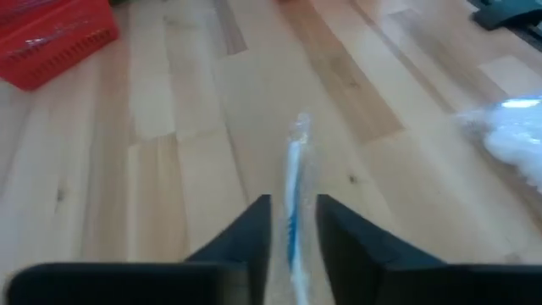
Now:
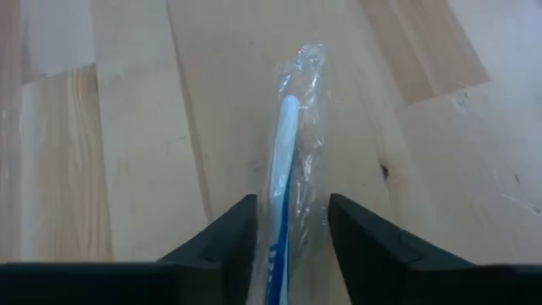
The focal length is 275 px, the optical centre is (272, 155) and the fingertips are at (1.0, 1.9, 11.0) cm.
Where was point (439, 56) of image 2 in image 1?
[376, 118]
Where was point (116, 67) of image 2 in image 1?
[189, 132]
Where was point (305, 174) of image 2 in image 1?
[305, 179]
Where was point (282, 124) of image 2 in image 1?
[290, 155]
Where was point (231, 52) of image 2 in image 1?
[258, 120]
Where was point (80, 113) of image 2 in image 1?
[166, 159]
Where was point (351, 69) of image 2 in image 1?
[327, 125]
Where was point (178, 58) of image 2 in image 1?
[226, 126]
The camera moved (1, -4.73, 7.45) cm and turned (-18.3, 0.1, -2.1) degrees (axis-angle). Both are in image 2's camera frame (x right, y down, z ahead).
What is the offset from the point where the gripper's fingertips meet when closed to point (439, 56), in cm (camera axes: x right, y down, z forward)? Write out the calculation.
In image 1: (376, 118)
Lens distortion: small
Without the rotation = (376, 118) rotated by (18.3, -0.1, 2.1) degrees = (389, 26)
Shift in x = 389 - 439 = -50 px
Pixels from centre = 389 - 272 = 117 px
Depth = (focal length * move right - pixels from centre * move ahead) / shift = (275 * 1 - 117 * 7.45) / (-50) = (275 - 871.65) / (-50) = -596.65 / (-50) = 11.9 cm
Right of the camera = (x - centre x) * depth / focal length = (439 - 272) * 11.9 / 275 = 7.2 cm
Down from the camera = (y - centre y) * depth / focal length = (56 - 155) * 11.9 / 275 = -4.3 cm
From the fingertips = (right, down, depth) - fingertips = (7.2, -4.3, 11.9) - (1.0, 1.9, 11.0) = (6.2, -6.2, 0.9) cm
Between the fingers? no
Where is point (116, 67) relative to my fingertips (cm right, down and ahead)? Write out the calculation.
In image 1: (189, 132)
Lens distortion: small
Without the rotation = (189, 132) rotated by (18.3, -0.1, 2.1) degrees = (184, 34)
Shift in x = 184 - 116 = 68 px
Pixels from centre = 184 - 272 = -88 px
Depth = (focal length * move right - pixels from centre * move ahead) / shift = (275 * 1 - (-88) * 7.45) / 68 = (275 - (-655.6)) / 68 = 930.6 / 68 = 13.7 cm
Right of the camera = (x - centre x) * depth / focal length = (116 - 272) * 13.7 / 275 = -7.8 cm
Down from the camera = (y - centre y) * depth / focal length = (67 - 155) * 13.7 / 275 = -4.4 cm
From the fingertips = (right, down, depth) - fingertips = (-7.8, -4.4, 13.7) - (1.0, 1.9, 11.0) = (-8.8, -6.3, 2.7) cm
Between the fingers? no
